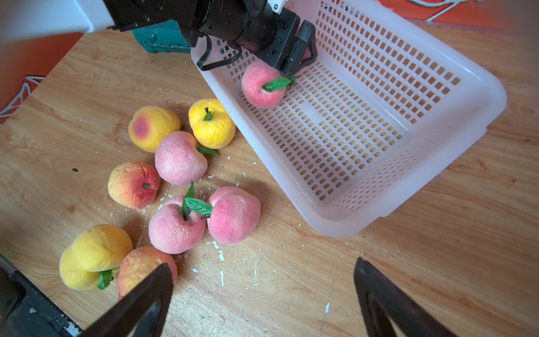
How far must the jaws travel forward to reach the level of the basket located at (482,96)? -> The basket located at (482,96): 168 mm.
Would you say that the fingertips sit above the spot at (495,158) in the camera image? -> No.
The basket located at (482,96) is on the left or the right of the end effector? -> The basket located at (482,96)? right.
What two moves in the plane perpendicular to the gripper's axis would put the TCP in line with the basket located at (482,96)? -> It's 251 mm right and 56 mm up in the gripper's frame.
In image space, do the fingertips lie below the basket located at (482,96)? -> Yes.
